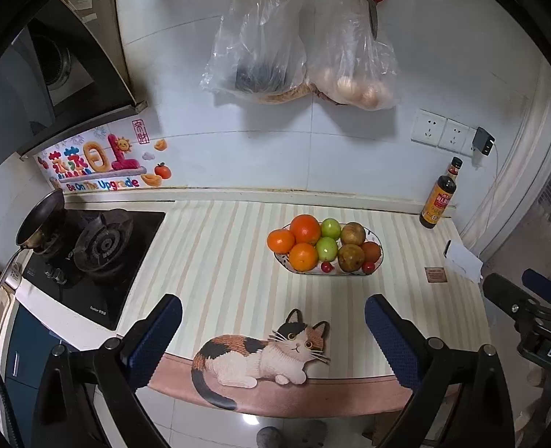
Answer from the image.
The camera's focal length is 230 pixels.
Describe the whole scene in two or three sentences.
A kitchen counter is seen from above, with dark gripper fingers reaching in from the bottom and right. A black stove with pans is on the left, and fruit, a cat figure and a bottle are on or along the striped countertop. Plastic bags hang against the tiled wall, which also has colorful stickers and power outlets.
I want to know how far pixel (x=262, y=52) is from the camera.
28.0cm
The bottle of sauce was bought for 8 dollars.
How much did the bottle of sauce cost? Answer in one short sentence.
It cost 8 dollars.
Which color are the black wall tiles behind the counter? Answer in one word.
White
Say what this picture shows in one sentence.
It shows a kitchen counter with a striped top, a stove on the left, an oval dish of fruit, a dark bottle and a cat figure near the front edge.
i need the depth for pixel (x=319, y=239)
51.5cm
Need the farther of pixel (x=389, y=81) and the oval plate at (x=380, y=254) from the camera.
The oval plate at (x=380, y=254)
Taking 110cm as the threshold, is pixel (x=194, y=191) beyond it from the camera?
No
